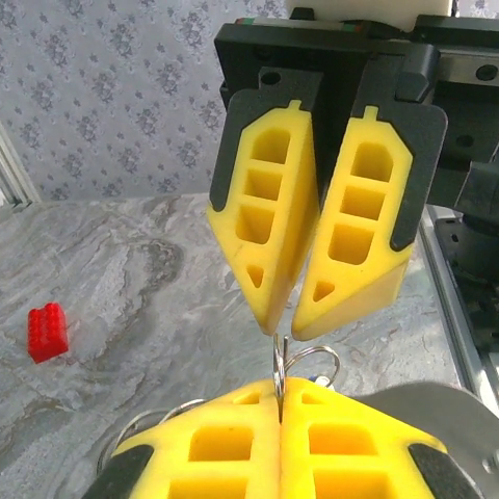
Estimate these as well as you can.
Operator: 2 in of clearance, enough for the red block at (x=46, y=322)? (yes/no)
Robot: Yes
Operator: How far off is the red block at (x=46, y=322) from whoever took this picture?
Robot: 41.5 cm
